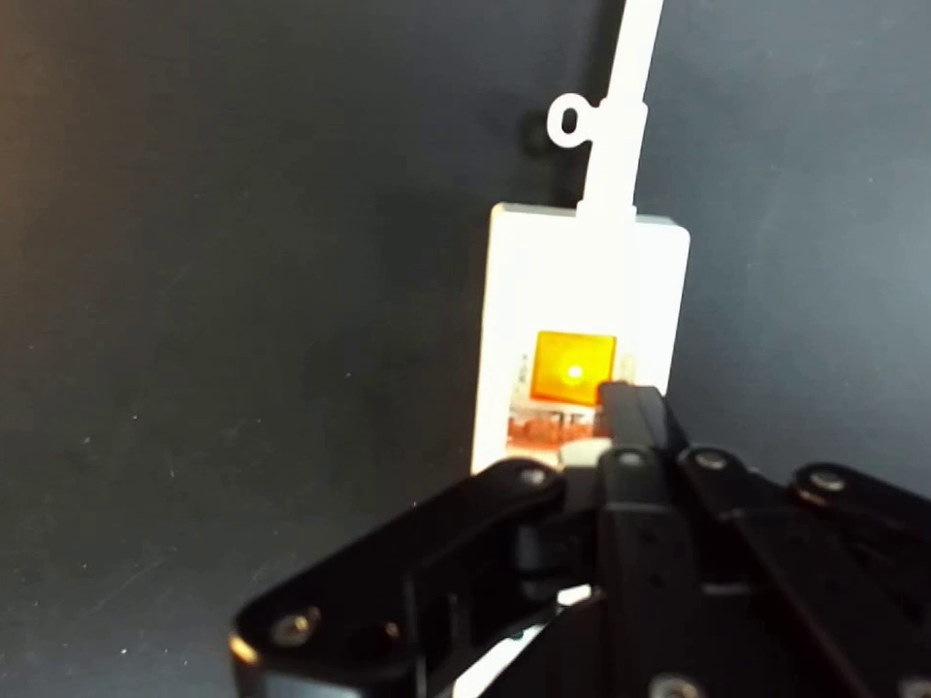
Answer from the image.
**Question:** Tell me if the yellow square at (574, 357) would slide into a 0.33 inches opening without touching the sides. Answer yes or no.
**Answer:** No.

